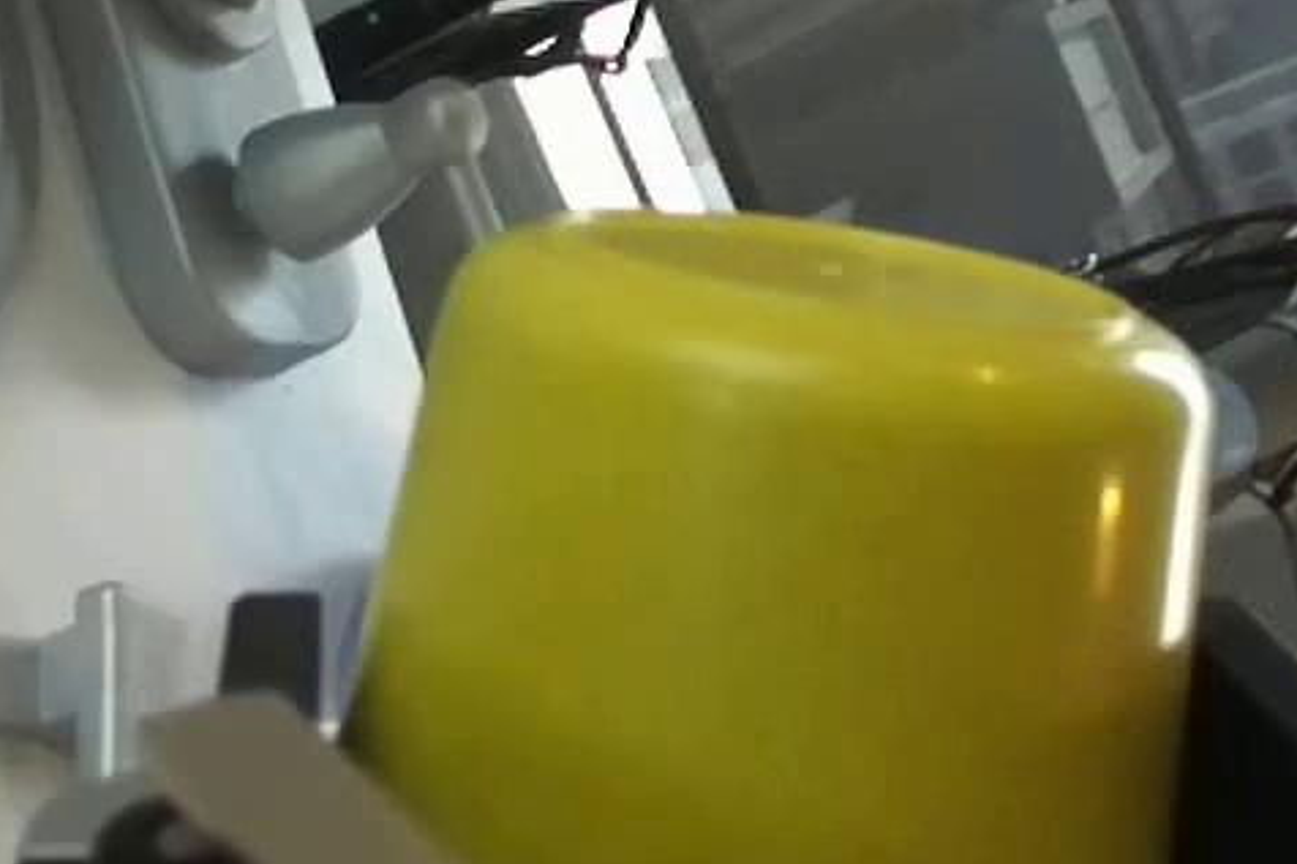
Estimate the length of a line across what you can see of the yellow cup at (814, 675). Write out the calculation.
Physical size ~ 5.5 cm
Edges: (364, 641), (1185, 704)
Size in pixels = sqrt((1185 - 364)**2 + (704 - 641)**2) = 823 px
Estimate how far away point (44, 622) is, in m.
0.321
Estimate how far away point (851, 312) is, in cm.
12.3
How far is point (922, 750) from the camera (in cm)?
12.1
